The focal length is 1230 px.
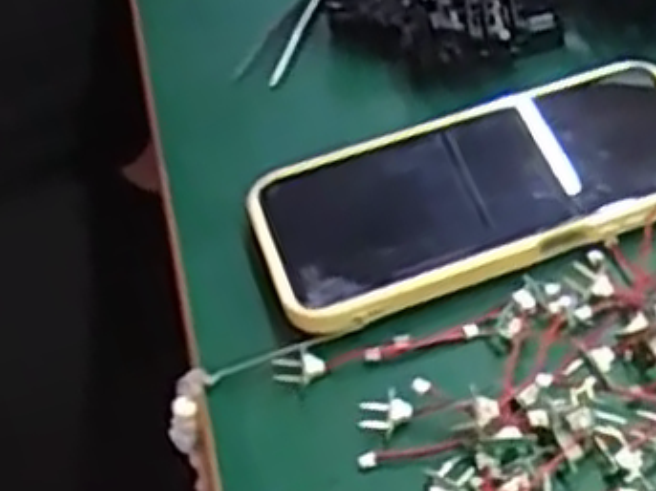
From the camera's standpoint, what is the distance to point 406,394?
39.2cm

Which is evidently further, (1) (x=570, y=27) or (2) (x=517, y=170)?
(1) (x=570, y=27)

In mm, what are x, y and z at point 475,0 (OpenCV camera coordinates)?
(60, -101, 503)

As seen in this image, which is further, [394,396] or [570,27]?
[570,27]

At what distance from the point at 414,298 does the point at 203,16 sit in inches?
8.37

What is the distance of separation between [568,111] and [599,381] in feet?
0.457

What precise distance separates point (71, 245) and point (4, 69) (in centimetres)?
10.3

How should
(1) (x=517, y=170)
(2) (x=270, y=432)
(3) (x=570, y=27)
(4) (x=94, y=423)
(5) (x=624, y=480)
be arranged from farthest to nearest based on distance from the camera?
(4) (x=94, y=423)
(3) (x=570, y=27)
(1) (x=517, y=170)
(2) (x=270, y=432)
(5) (x=624, y=480)

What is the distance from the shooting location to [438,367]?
407mm

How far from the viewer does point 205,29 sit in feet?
1.853

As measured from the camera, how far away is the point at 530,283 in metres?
0.418

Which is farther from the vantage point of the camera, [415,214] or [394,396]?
[415,214]

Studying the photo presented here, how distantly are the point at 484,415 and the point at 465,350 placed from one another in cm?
3.7

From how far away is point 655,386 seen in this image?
38.5cm

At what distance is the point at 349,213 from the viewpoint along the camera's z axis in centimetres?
44.8

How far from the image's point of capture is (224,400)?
1.372 feet

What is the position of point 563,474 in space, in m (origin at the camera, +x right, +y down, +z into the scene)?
(0.069, 0.068, 0.362)

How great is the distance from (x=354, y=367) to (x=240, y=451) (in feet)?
0.148

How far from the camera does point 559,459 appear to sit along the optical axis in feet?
1.198

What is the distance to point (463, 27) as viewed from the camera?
0.499 meters

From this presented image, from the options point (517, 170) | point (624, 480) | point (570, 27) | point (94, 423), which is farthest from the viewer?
point (94, 423)

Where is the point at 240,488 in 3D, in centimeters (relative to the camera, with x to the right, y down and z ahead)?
(-2.6, 7.5, 39.0)
